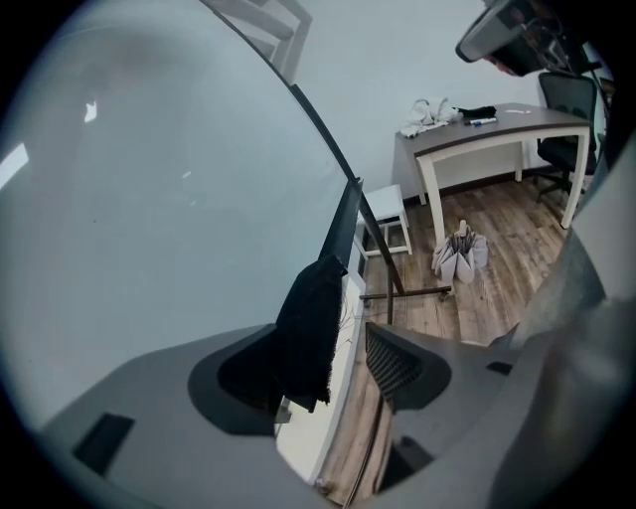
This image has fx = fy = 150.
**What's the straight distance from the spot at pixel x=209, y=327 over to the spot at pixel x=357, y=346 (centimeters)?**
Looks like 96.8 cm.

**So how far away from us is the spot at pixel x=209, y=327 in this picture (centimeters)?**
It's roughly 9.1 cm from the lens.

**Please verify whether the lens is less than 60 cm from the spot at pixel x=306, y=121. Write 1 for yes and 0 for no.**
1

